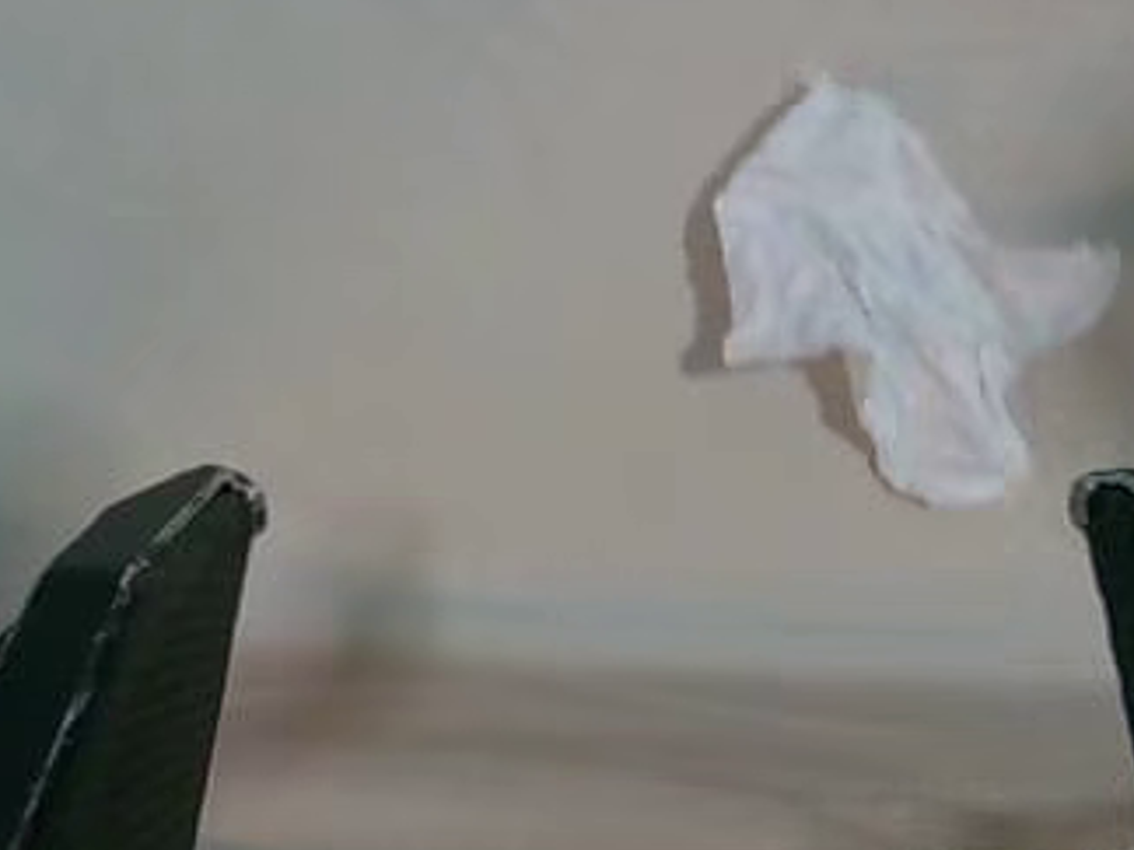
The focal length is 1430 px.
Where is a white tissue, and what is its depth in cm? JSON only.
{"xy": [855, 253], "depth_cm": 33.2}
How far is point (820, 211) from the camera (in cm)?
33.6
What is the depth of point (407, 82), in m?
0.353
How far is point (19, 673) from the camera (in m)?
0.079
